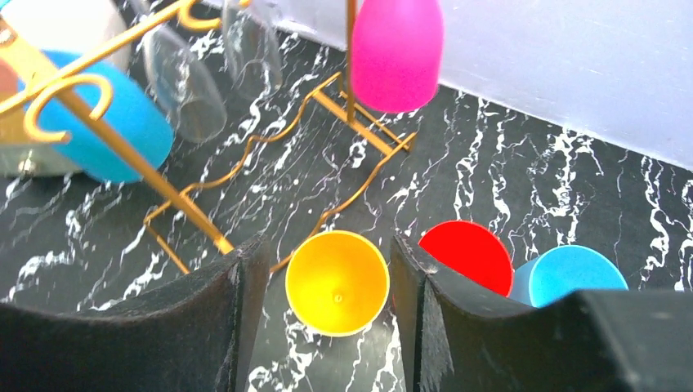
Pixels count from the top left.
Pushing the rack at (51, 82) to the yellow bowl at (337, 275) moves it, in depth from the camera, farther
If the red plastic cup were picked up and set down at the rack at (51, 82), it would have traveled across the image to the left.
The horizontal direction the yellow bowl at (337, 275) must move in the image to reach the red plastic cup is right.
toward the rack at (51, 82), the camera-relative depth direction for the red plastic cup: closer
